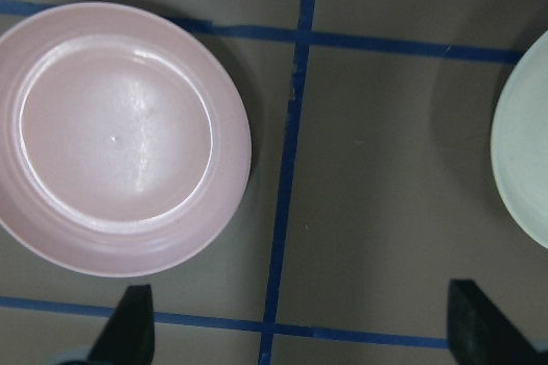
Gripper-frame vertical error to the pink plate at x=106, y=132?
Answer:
0.025 m up
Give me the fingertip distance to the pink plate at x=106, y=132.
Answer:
0.240 m
